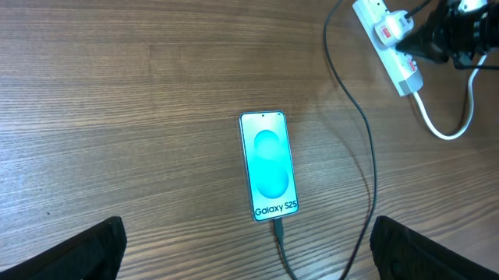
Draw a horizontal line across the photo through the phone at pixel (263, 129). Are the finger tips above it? No.
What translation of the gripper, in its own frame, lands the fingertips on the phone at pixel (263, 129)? Move the gripper 1.9 centimetres to the right, 6.8 centimetres down and 25.0 centimetres forward.
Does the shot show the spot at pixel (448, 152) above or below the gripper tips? In the shot, the spot at pixel (448, 152) is above the gripper tips.
